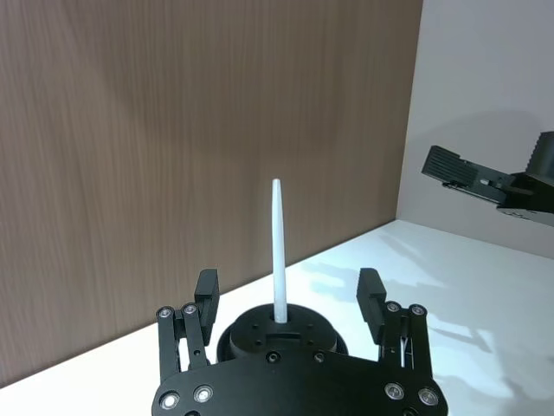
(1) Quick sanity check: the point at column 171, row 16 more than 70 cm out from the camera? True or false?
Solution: false
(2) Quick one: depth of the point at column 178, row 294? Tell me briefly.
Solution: 41.9 cm.
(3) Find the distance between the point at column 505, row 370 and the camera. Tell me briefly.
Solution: Close to 36.4 cm.
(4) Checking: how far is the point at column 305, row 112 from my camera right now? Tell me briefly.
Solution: Depth: 50.3 cm.
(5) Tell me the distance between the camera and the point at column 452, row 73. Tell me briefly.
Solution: 67.0 cm, roughly.
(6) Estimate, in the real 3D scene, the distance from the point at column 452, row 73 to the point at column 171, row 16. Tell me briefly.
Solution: Around 57.1 cm, point to point.
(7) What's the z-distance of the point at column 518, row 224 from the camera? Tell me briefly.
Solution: Roughly 67.3 cm from the viewpoint.
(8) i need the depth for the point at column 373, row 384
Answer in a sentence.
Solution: I'd estimate 11.5 cm.
